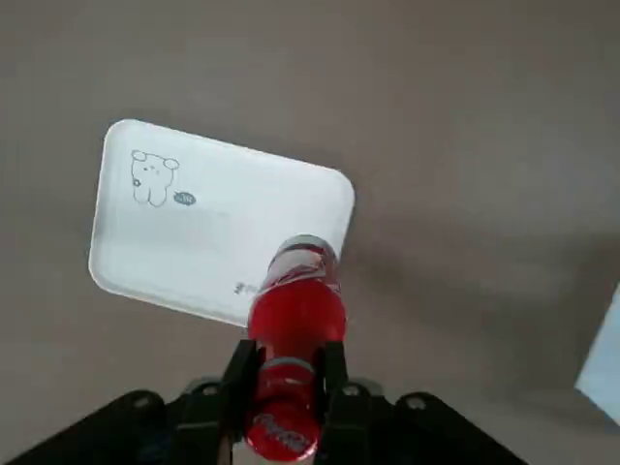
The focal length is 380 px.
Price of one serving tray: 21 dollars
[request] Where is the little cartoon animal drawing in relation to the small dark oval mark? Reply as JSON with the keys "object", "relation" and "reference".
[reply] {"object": "cartoon animal drawing", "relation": "next to", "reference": "small dark oval mark"}
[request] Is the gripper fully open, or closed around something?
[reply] Closed around something
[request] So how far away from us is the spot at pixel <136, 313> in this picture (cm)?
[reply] 49.8 cm.
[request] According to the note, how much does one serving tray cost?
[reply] One serving tray costs 21 dollars.
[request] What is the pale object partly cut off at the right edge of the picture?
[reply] A flat, pale bluish-white piece
